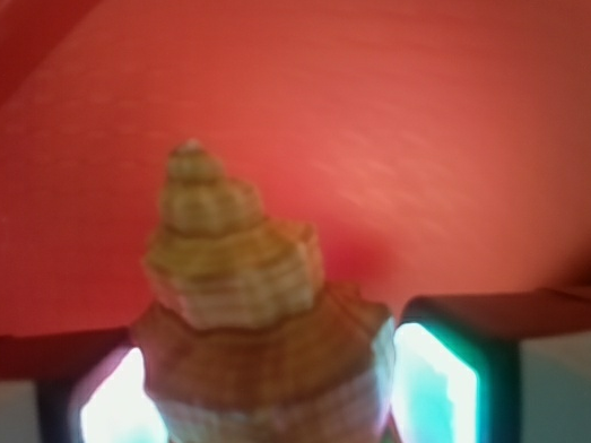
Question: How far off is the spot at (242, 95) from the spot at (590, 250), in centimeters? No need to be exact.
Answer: The direct distance between the spot at (590, 250) and the spot at (242, 95) works out to 11 centimeters.

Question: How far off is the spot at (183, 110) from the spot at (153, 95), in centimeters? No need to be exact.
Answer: The direct distance between the spot at (153, 95) and the spot at (183, 110) works out to 1 centimeter.

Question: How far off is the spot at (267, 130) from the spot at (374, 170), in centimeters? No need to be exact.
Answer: The direct distance between the spot at (374, 170) and the spot at (267, 130) works out to 3 centimeters.

